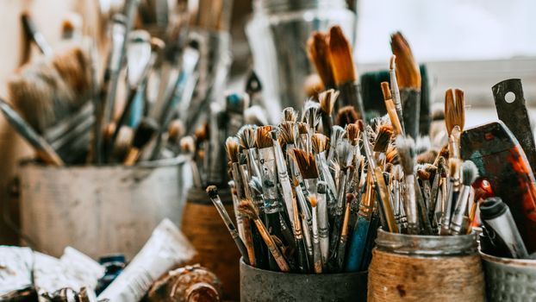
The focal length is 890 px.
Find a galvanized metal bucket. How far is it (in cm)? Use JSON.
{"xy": [99, 205], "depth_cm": 99.1}
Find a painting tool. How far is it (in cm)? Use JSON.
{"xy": [345, 72], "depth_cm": 81.5}
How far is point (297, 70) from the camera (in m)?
1.096
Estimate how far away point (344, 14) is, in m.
1.100
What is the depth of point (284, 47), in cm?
110.3
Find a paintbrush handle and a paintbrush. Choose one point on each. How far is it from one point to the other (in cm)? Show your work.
Paintbrush handle: at (358, 244), depth ≈ 70.2 cm
Paintbrush: at (408, 84), depth ≈ 70.1 cm
Difference across the image ≈ 13.2 cm
Depth difference = 70.2 - 70.1 = 0.1 cm
Distance = sqrt(difference across the image^2 + depth difference^2) = sqrt(13.2^2 + 0.1^2) = 13.2 cm
